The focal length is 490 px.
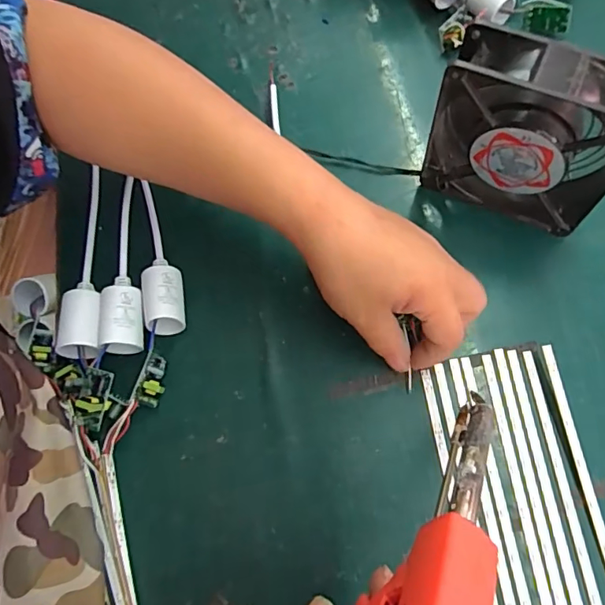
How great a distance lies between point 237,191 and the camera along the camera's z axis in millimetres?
293

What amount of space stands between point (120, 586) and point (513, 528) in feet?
0.797

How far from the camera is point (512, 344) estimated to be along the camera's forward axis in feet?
1.104

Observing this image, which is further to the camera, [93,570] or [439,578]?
[93,570]

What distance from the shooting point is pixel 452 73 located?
283 mm

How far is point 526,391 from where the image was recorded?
325 millimetres

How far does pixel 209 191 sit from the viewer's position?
0.324m

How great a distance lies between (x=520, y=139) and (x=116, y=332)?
28.9 centimetres

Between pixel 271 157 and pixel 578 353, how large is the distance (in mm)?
245

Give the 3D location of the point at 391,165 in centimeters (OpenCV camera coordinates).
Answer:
(7.3, -11.1, 40.0)

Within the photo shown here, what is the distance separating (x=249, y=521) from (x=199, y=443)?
61 mm

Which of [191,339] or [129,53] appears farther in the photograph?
[191,339]

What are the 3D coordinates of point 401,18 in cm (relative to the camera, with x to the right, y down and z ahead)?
(9.4, -26.6, 46.6)

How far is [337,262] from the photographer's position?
0.907ft

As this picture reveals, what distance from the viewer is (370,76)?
1.423ft

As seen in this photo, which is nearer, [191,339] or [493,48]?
[493,48]

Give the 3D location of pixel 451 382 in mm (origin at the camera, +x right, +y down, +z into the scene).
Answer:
(102, 55, 329)

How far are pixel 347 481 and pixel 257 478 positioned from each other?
0.058 metres

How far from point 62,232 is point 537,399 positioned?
1.403ft

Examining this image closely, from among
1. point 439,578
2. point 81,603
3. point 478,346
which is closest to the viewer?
point 439,578

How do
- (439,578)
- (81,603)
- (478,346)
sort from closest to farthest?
(439,578), (81,603), (478,346)

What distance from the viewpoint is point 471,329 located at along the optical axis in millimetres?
345

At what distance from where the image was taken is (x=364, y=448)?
0.318m
